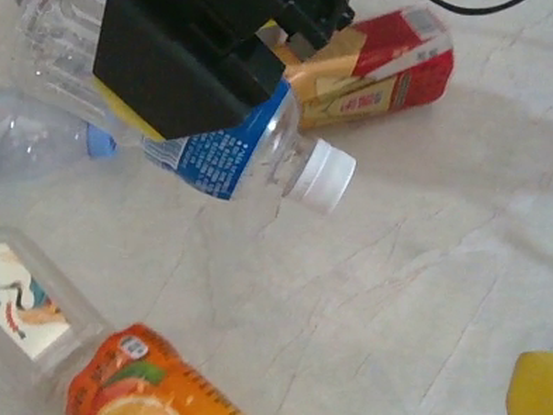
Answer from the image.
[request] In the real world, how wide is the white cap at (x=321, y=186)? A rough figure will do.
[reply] Around 2 cm
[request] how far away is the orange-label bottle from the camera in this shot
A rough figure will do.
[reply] Around 27 cm
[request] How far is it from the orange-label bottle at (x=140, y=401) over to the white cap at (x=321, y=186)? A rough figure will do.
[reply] Around 14 cm
